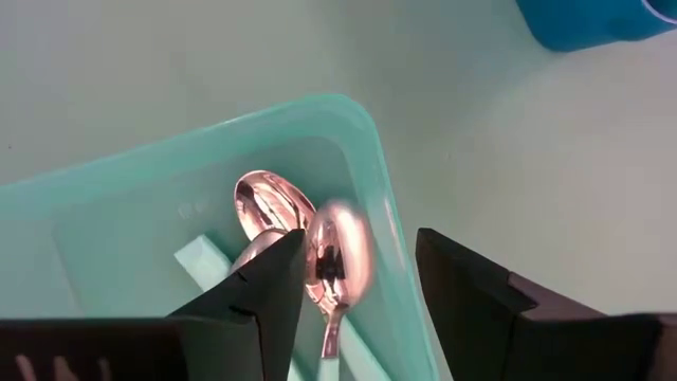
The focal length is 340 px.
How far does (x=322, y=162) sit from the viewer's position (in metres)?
0.188

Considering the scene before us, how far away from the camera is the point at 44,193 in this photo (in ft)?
0.609

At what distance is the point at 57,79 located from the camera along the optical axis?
0.594 feet

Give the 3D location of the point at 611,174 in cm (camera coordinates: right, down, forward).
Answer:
(15.6, -0.8, 19.3)

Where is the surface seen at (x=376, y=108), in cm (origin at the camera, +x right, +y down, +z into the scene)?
(2.1, -4.4, 18.7)

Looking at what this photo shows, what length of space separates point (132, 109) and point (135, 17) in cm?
4.8

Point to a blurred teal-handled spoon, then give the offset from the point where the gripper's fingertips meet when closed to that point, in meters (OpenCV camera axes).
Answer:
(337, 259), offset (-0.010, 0.017, 0.066)

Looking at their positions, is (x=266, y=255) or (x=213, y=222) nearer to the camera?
(x=266, y=255)

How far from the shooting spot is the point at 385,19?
0.602 feet

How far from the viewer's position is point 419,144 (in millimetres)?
189

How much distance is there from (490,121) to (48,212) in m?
0.247

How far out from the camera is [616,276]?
198mm

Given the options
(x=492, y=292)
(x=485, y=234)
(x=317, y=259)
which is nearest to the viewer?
(x=492, y=292)

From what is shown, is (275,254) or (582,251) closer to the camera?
(275,254)

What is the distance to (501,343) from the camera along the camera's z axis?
0.065 meters

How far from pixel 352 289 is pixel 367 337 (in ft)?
0.125

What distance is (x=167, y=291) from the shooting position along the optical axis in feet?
0.624

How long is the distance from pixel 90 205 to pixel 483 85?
8.85 inches
